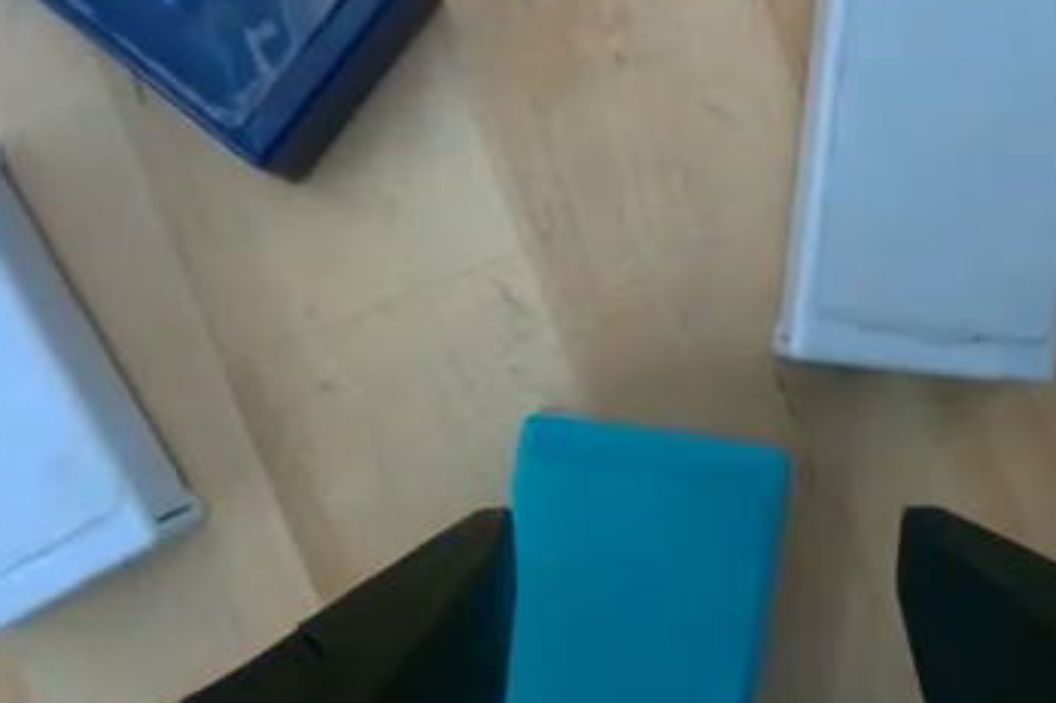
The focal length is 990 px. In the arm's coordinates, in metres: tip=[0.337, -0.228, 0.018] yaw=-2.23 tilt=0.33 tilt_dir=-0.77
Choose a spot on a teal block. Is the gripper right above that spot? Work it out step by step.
Teal block: at (646, 503)
Where the gripper would land: (699, 521)
Offset right in the image ≈ -0.007 m
Offset up in the image ≈ 0.002 m
Image right, in the arm's axes = (cos(yaw), sin(yaw)) = (cos(-2.23), sin(-2.23)) = (-0.612, -0.790)
Image up, in the arm's axes = (-sin(yaw), cos(yaw)) = (0.790, -0.612)
Move = offset right × image right + offset up × image up = -0.007 × (-0.612, -0.790) + 0.002 × (0.790, -0.612) = (0.006, 0.004) m
Goal = tip + move = (0.337, -0.228) + (0.006, 0.004) = (0.343, -0.224) m
Length of the move = √(0.006² + 0.004²) = 0.007 m
Lined up (within 0.02 m)? 0.007 < 0.02, so yes
